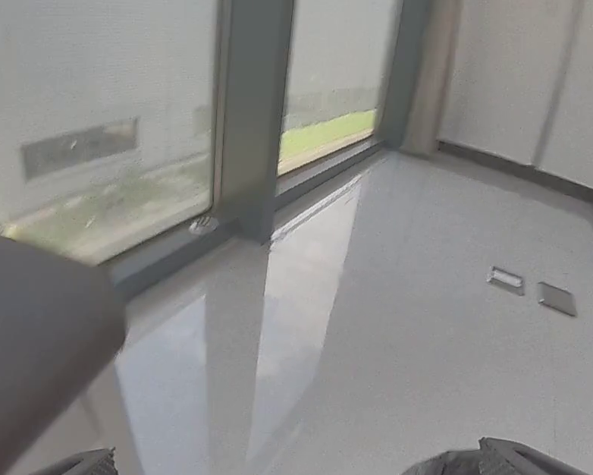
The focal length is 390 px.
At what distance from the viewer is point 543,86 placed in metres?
1.974

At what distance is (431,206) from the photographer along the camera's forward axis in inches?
60.87

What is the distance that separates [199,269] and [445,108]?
1805mm

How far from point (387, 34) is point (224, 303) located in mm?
1802

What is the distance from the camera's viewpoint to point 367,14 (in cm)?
164.0

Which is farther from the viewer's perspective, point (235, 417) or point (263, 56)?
point (263, 56)

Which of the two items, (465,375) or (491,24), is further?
(491,24)

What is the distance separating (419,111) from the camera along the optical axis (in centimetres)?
210.9

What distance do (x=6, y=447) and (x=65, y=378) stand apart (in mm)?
33

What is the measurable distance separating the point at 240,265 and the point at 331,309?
10.39 inches

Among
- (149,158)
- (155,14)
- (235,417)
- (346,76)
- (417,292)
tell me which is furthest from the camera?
(346,76)

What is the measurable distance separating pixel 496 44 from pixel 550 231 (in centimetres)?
119.1

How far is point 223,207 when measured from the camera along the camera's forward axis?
1076 mm

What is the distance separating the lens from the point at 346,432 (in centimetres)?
59.4

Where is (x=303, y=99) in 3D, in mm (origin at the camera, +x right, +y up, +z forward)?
(27, 497, 1376)

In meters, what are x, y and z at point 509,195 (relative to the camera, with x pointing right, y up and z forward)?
(1.089, 0.221, 1.867)

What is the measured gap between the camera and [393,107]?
2.164 meters

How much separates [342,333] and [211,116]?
62.4 cm

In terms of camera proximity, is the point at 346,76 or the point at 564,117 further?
the point at 564,117

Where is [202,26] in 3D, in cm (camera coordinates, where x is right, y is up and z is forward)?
(-21.6, 49.2, 83.7)

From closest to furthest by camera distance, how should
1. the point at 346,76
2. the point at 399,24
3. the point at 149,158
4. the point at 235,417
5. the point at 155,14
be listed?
the point at 235,417 → the point at 155,14 → the point at 149,158 → the point at 346,76 → the point at 399,24

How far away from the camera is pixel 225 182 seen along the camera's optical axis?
1.039m

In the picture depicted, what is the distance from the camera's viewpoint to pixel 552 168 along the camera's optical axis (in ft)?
6.922
